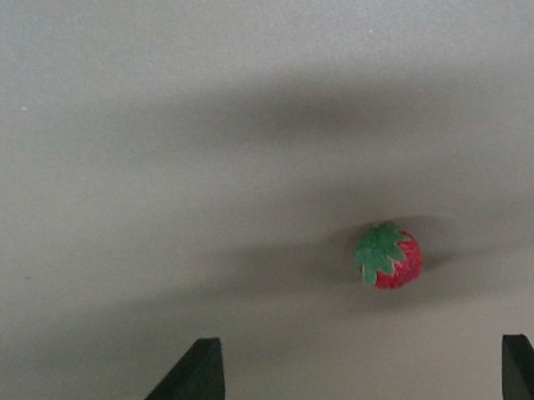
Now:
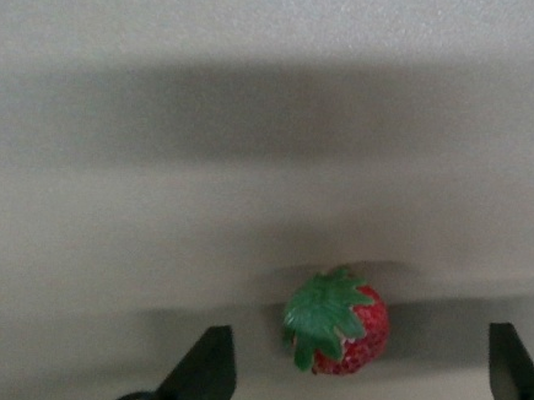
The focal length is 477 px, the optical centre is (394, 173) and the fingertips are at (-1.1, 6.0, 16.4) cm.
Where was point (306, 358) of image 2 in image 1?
[370, 277]
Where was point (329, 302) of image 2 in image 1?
[382, 242]
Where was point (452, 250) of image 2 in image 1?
[475, 207]
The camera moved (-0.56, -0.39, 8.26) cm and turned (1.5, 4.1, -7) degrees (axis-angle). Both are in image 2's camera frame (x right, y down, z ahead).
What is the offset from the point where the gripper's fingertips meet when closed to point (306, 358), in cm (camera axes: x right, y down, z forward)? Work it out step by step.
Same point in image 1: (370, 277)
Lens distortion: small
Without the rotation = (370, 277) rotated by (-1.5, -4.1, 7) degrees = (322, 285)
Disparity in y = 285 - 358 = -73 px
Pixels from centre = 285 - 173 = 112 px
Depth = (focal length * move down - pixels from centre * move ahead) / disparity = (477 * (-0.39) - 112 * 8.26) / (-73) = (-186.03 - 925.12) / (-73) = -1111.15 / (-73) = 15.2 cm
Right of the camera = (x - centre x) * depth / focal length = (306 - 394) * 15.2 / 477 = -2.8 cm
Down from the camera = (y - centre y) * depth / focal length = (358 - 173) * 15.2 / 477 = 5.9 cm
Offset = (right, down, depth) - fingertips = (-2.8, 5.9, 15.2) - (-1.1, 6.0, 16.4) = (-1.7, -0.1, -1.2) cm
Between the fingers? yes
